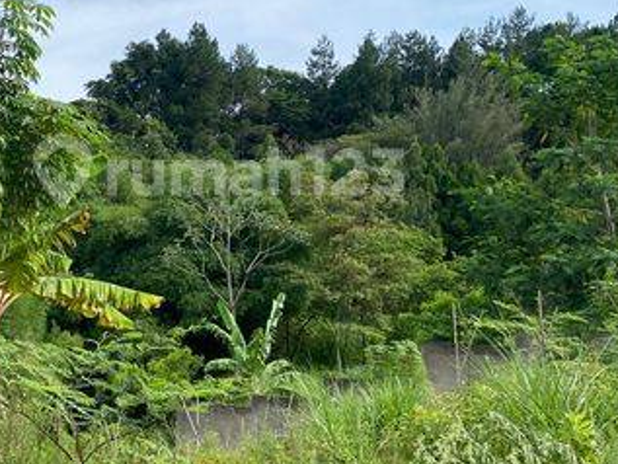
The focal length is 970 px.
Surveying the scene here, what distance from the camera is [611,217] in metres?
10.4

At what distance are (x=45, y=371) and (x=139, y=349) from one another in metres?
1.13

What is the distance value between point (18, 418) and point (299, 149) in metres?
29.0

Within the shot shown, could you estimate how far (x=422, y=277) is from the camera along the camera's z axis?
17.6 m

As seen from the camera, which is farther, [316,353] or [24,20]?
[316,353]

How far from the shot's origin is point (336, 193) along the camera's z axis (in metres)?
18.2

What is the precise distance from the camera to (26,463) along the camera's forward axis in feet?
15.4

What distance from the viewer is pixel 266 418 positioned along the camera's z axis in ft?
24.2

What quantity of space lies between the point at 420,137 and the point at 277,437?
27.3 meters

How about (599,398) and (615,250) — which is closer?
(599,398)

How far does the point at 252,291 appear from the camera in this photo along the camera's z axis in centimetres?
1815

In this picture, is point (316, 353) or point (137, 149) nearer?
point (316, 353)

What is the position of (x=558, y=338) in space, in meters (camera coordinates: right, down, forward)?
(1.84, 0.78, 7.51)

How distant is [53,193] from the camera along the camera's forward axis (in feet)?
22.8

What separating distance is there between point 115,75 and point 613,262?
28.1 meters

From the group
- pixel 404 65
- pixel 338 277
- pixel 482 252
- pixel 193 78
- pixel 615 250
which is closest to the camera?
pixel 615 250

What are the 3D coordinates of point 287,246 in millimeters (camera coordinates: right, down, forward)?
(-413, 265, 18281)

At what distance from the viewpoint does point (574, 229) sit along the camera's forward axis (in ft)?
33.3

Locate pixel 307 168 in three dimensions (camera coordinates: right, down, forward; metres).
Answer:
(-0.05, -1.25, 19.15)

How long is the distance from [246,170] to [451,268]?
4593 mm

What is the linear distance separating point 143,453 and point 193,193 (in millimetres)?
13931

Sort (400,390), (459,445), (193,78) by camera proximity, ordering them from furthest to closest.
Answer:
1. (193,78)
2. (400,390)
3. (459,445)

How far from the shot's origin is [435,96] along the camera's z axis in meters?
35.9
